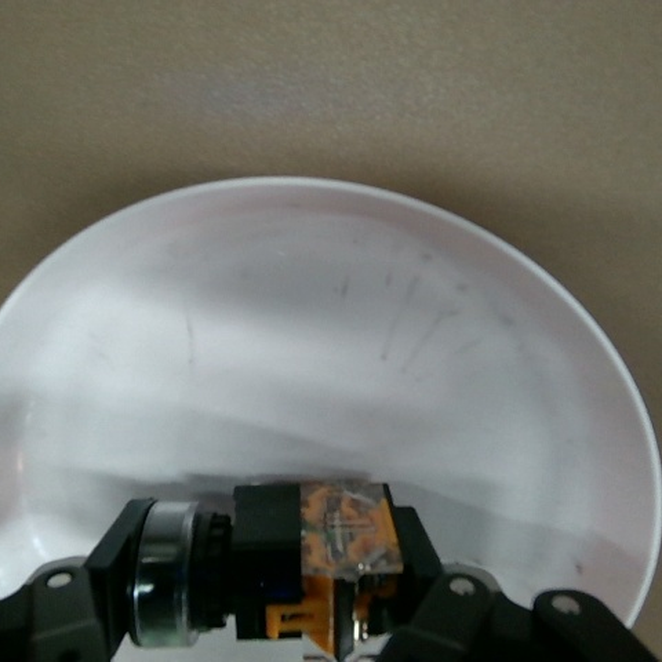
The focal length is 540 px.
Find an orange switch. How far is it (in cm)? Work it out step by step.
Position in the image: (328, 546)
Edges: (302, 555), (397, 582)
Size in pixels = sqrt((397 - 302)**2 + (582 - 555)**2) = 99 px
True size ~ 2.3 cm
Depth = focal length * true size / size in pixels = 540 * 2.3 / 99 = 12.5 cm
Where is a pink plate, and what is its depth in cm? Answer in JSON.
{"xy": [309, 333], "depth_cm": 13.9}
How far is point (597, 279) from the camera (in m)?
0.130
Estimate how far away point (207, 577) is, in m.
0.126
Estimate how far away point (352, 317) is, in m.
0.137
